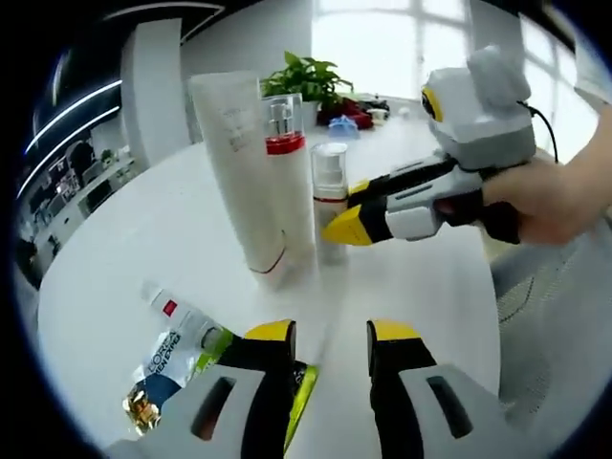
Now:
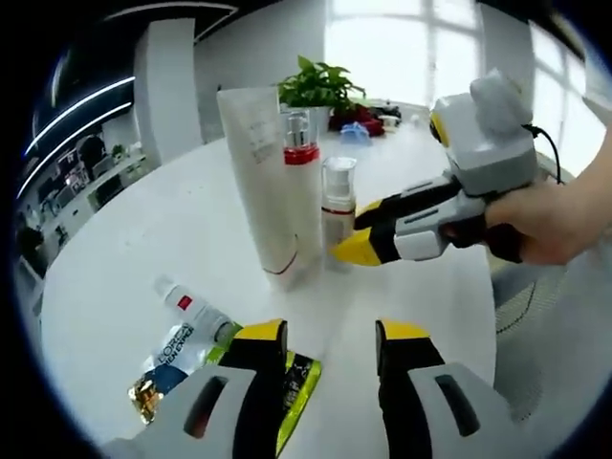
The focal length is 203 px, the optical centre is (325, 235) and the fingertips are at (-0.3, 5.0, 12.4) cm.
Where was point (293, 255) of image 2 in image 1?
[280, 253]
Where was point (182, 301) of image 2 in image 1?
[167, 306]
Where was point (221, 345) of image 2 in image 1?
[208, 352]
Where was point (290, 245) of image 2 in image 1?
[276, 240]
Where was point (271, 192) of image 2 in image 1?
[252, 183]
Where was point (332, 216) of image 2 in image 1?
[324, 205]
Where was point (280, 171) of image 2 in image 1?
[262, 161]
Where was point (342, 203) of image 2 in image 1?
[335, 190]
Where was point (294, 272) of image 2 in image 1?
[282, 270]
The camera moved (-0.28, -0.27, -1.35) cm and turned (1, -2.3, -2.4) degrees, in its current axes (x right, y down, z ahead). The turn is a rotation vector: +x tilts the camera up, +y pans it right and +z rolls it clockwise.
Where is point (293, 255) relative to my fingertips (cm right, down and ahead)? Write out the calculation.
Match in image 1: (280, 253)
Lens distortion: small
Without the rotation = (280, 253) rotated by (-1, 2.3, 2.4) degrees = (288, 255)
Parallax in x = 288 − 293 = -5 px, too small to triangulate
Depth ≈ 19.4 cm
Right of the camera = (x − centre x) × depth / focal length = (293 − 325) × 19.4 / 203 = -3.1 cm
Down from the camera = (y − centre y) × depth / focal length = (255 − 235) × 19.4 / 203 = 1.9 cm
From the fingertips = (right, down, depth) − fingertips = (-3.1, 1.9, 19.4) − (-0.3, 5.0, 12.4) = (-2.8, -3.1, 7.0) cm
Would closing now pinch that exact spot? no
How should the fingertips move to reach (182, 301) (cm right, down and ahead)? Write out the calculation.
Match in image 1: (167, 306)
Lens distortion: too large to triangulate
Depth ≈ 15.4 cm
Right of the camera ≈ -14.0 cm
Down from the camera ≈ 6.4 cm
From the fingertips = (right, down, depth) − fingertips = (-14.0, 6.4, 15.4) − (-0.3, 5.0, 12.4) = (-13.7, 1.4, 3.0) cm
Would closing now pinch that exact spot? no
